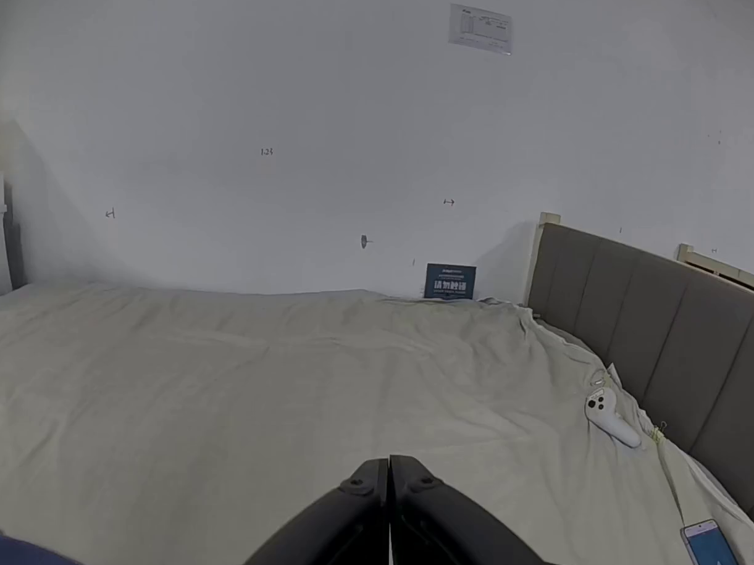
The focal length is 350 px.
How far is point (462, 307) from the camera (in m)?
1.094
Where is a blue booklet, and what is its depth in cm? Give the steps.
Position in the image: (450, 283)
Edge pixels: (425, 280), (474, 283)
Size in the image = sqrt((474 - 425)**2 + (283 - 280)**2) = 49 px
Physical size ~ 17.9 cm
Distance = focal length * physical size / size in the image = 350 * 17.9 / 49 = 127.9 cm
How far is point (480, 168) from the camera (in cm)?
109.5
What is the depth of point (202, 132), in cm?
95.4
